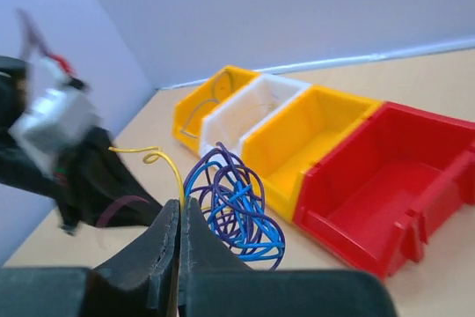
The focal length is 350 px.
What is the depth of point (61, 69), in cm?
27.3
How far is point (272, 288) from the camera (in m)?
0.033
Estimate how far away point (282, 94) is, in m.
0.596
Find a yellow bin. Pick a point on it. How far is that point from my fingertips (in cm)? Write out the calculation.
Where the fingertips would meet: pixel (182, 207), depth ≈ 14.9 cm
Yellow bin: pixel (231, 78), depth ≈ 69.2 cm
Forward = object depth − fingertip depth = 69.2 − 14.9 = 54.3 cm
Right of the fingertips ≈ 7.8 cm
Down from the fingertips ≈ -18.6 cm
Straight-line distance = √(forward² + right² + down²) = √(54.3² + 7.8² + (-18.6)²) = 57.9 cm
